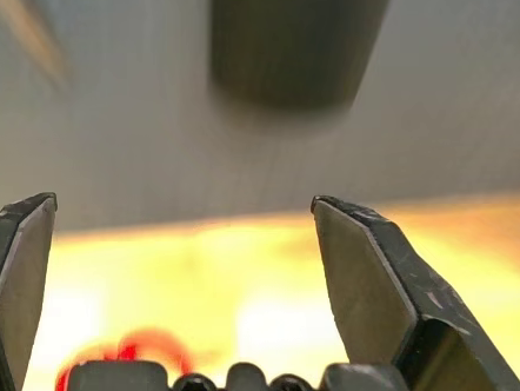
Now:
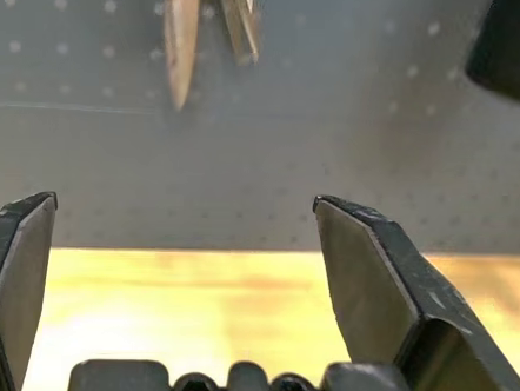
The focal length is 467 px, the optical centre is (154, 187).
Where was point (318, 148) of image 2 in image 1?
[163, 153]
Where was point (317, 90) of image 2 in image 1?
[141, 104]
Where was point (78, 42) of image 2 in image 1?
out of view
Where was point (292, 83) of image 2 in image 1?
[116, 101]
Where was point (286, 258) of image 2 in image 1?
[171, 248]
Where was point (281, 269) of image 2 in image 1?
[165, 259]
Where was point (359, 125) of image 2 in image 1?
[193, 129]
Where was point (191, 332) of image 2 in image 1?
[74, 327]
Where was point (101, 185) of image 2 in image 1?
out of view
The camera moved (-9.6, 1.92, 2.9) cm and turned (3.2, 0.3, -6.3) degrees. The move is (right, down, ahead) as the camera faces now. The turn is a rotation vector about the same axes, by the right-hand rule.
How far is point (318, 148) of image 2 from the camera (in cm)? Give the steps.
Match in image 1: (163, 153)
Lens distortion: small
Corrected for the turn = (163, 153) rotated by (-3.2, -0.3, 6.3) degrees = (163, 180)
Disparity in x = 163 - 318 = -155 px
Pixels from centre = 163 - 154 = 9 px
Depth = (focal length * move right - pixels from centre * move ahead) / disparity = (467 * (-9.6) - 9 * 2.9) / (-155) = (-4483.2 - 26.1) / (-155) = -4509.3 / (-155) = 29.1 cm
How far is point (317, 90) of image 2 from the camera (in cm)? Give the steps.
Match in image 1: (141, 104)
Lens distortion: small
Corrected for the turn = (141, 104) rotated by (-3.2, -0.3, 6.3) degrees = (146, 130)
Disparity in x = 146 - 317 = -171 px
Pixels from centre = 146 - 154 = -8 px
Depth = (focal length * move right - pixels from centre * move ahead) / disparity = (467 * (-9.6) - (-8) * 2.9) / (-171) = (-4483.2 - (-23.2)) / (-171) = -4460 / (-171) = 26.1 cm
